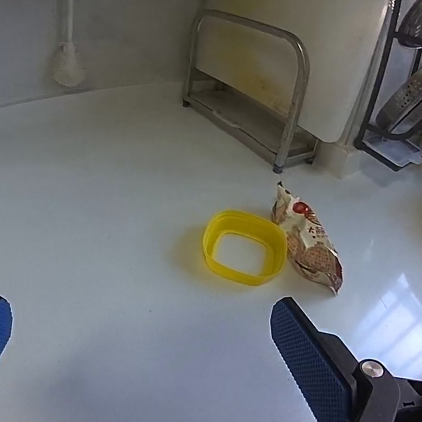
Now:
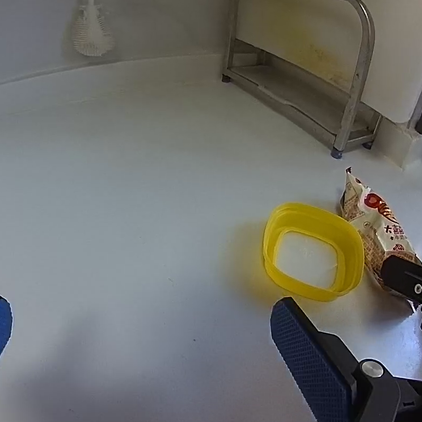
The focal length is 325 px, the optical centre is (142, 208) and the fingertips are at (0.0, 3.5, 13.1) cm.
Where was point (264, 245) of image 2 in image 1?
[204, 243]
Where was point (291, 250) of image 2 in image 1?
[228, 247]
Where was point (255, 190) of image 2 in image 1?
[202, 201]
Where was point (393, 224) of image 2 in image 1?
[316, 226]
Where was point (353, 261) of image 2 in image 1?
[280, 255]
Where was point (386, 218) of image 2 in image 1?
[310, 221]
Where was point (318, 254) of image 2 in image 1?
[251, 250]
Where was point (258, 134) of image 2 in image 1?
[209, 153]
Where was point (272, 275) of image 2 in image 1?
[212, 267]
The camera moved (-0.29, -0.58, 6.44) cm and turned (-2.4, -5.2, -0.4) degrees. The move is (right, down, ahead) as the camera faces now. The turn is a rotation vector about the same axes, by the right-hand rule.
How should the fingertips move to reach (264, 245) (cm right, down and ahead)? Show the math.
In image 1: (204, 243)
Lens distortion: too large to triangulate
Estimated depth ~ 18.7 cm
Right of the camera ~ 7.5 cm
Down from the camera ~ 2.3 cm
From the fingertips = (right, down, depth) - fingertips = (7.5, 2.3, 18.7) - (0.0, 3.5, 13.1) = (7.5, -1.2, 5.6) cm
Would the fingertips close on that exact spot? no
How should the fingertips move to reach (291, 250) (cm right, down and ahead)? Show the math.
In image 1: (228, 247)
Lens distortion: too large to triangulate
Estimated depth ~ 20.6 cm
Right of the camera ~ 10.3 cm
Down from the camera ~ 3.0 cm
From the fingertips = (right, down, depth) - fingertips = (10.3, 3.0, 20.6) - (0.0, 3.5, 13.1) = (10.3, -0.5, 7.5) cm
Would the fingertips close on that exact spot? no
